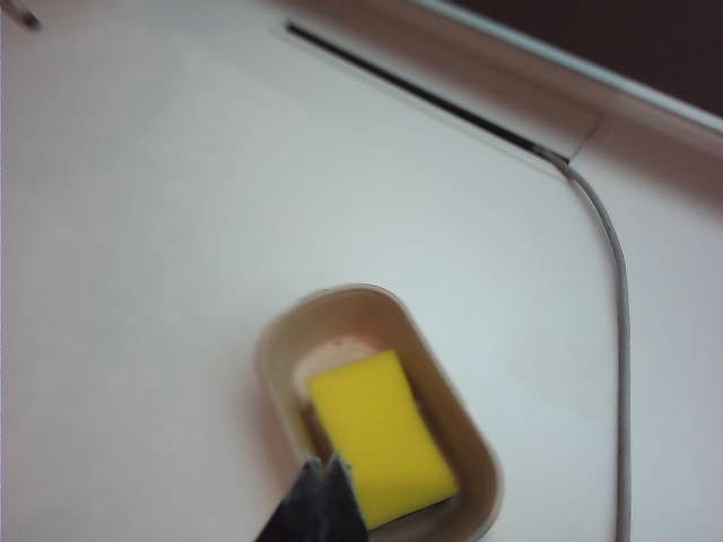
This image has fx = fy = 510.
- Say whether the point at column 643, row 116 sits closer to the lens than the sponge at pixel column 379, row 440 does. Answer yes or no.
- No
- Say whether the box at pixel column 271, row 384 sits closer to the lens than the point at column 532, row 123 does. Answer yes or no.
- Yes
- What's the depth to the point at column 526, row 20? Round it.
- Around 53 cm
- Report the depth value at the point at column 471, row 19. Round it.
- Around 56 cm
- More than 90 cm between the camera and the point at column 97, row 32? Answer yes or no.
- No
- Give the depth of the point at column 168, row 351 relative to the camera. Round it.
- Around 41 cm
